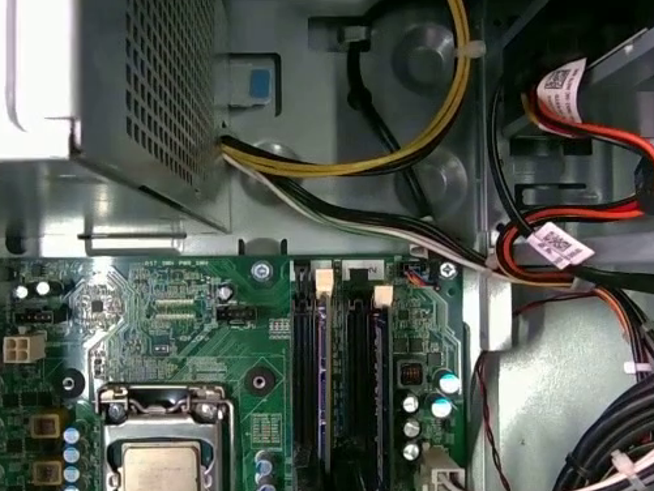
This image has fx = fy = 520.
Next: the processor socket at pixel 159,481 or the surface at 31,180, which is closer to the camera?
the surface at 31,180
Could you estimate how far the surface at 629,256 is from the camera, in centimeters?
12.5 cm
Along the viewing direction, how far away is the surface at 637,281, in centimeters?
14.6 cm
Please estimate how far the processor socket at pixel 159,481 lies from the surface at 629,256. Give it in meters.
0.172 m
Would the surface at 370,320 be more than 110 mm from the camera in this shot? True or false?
true
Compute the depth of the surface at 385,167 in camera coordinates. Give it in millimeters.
181 mm
